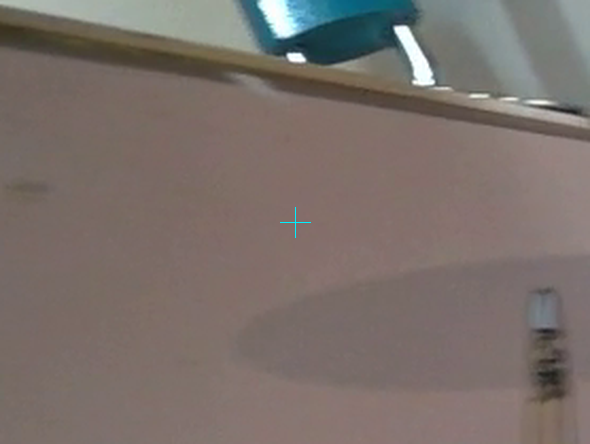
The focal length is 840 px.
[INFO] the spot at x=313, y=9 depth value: 12.1 centimetres
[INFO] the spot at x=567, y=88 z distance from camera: 24.7 centimetres
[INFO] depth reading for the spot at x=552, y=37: 24.4 centimetres
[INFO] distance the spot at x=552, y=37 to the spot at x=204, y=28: 12.5 centimetres
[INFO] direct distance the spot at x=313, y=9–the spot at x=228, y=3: 5.2 centimetres
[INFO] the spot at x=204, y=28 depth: 16.4 centimetres
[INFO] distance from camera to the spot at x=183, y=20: 16.1 centimetres
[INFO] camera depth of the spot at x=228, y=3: 16.9 centimetres
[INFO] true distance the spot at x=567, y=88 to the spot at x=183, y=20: 13.4 centimetres
